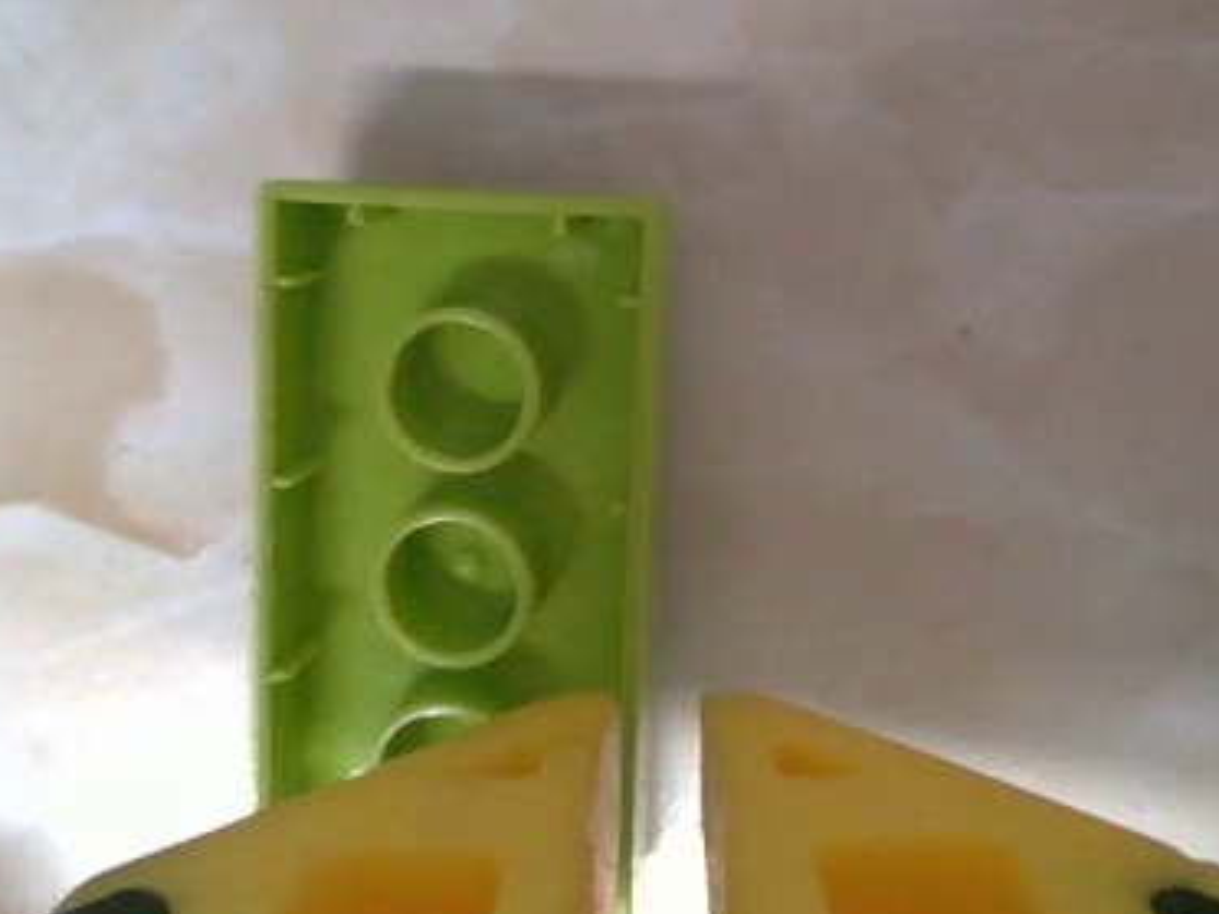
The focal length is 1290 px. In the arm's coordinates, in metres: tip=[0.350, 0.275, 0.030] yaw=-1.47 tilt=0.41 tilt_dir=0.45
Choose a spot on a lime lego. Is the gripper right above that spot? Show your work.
Lime lego: at (457, 486)
Going straight down, the gripper lands at: (693, 656)
Error right in the picture ≈ -0.019 m
Error up in the picture ≈ 0.016 m
Picture right, in the arm's axes = (cos(yaw), sin(yaw)) = (cos(-1.47), sin(-1.47)) = (0.101, -0.995)
Picture up, in the arm's axes = (-sin(yaw), cos(yaw)) = (0.995, 0.101)
Move = error right × picture right + error up × picture up = -0.019 × (0.101, -0.995) + 0.016 × (0.995, 0.101) = (0.014, 0.021) m
Target = tip + move = (0.350, 0.275) + (0.014, 0.021) = (0.364, 0.296) m
Distance to move = √(0.014² + 0.021²) = 0.025 m
Lined up (within 0.02 m)? 0.025 ≥ 0.02, so no
